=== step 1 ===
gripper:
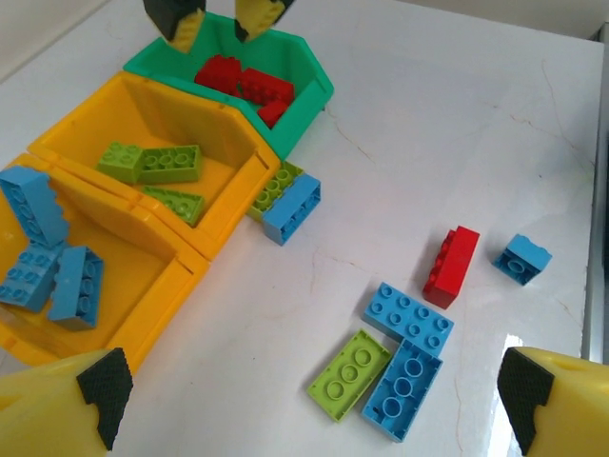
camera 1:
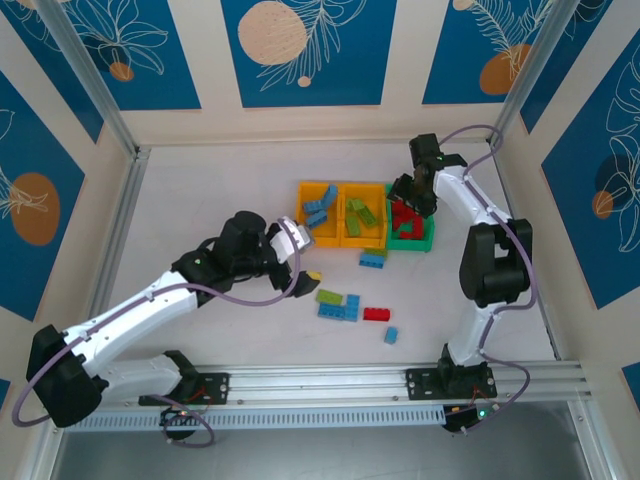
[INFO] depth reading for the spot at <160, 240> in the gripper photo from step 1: 28.6 cm
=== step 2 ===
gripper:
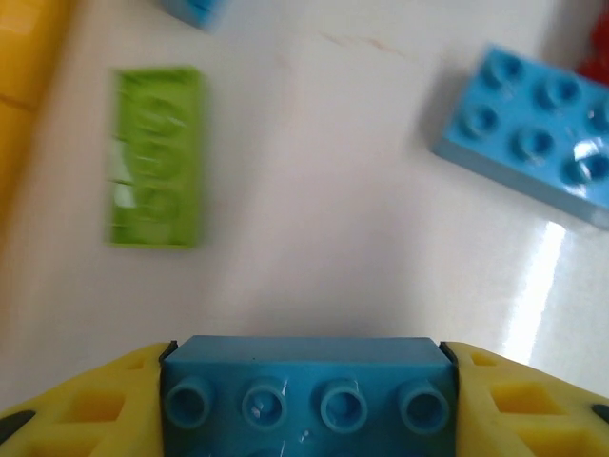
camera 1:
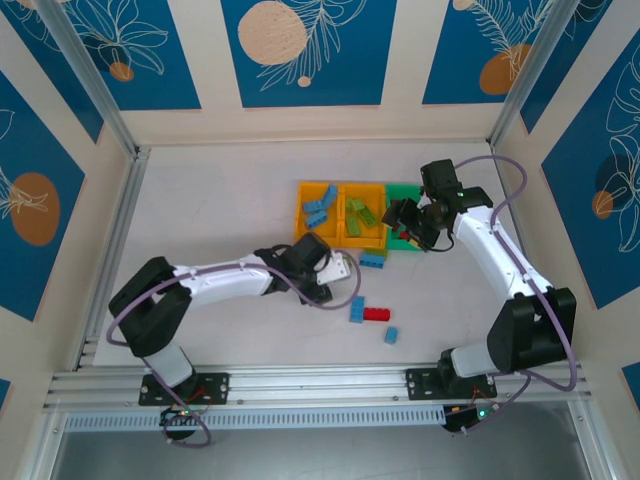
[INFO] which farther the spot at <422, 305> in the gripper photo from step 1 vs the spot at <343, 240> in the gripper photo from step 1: the spot at <343, 240> in the gripper photo from step 1
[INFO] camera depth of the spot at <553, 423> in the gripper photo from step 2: 5.6 cm
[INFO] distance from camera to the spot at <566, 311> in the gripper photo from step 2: 12.1 cm
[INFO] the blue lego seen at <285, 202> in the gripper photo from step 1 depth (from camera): 33.5 cm
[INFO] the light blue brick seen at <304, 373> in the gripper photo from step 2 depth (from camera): 7.2 cm
